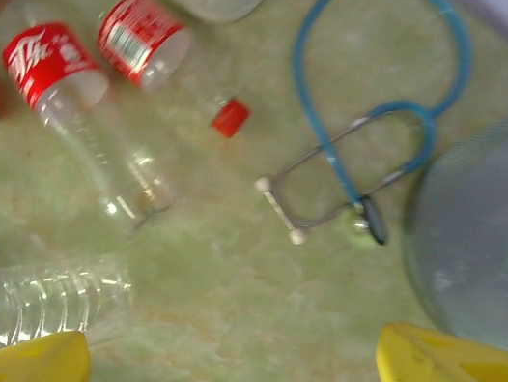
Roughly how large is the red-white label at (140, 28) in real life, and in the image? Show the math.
Actual size: about 5.7 cm
Edge pixels: (112, 64), (159, 5)
Size in pixels = sqrt((159 - 112)^2 + (64 - 5)^2) = 75 px
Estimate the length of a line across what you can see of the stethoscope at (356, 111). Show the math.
Actual size: about 14.6 cm
Edge pixels: (295, 81), (433, 149)
Size in pixels = sqrt((433 - 295)^2 + (149 - 81)^2) = 154 px
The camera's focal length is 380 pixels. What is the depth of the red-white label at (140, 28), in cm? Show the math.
Depth = focal length * actual size / size in pixels = 380 * 5.7 / 75 = 28.9 cm
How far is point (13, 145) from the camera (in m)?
0.309
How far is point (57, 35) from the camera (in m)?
0.268
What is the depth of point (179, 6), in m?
0.349
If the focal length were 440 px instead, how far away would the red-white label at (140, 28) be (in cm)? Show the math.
Depth = focal length * actual size / size in pixels = 440 * 5.7 / 75 = 33.4 cm
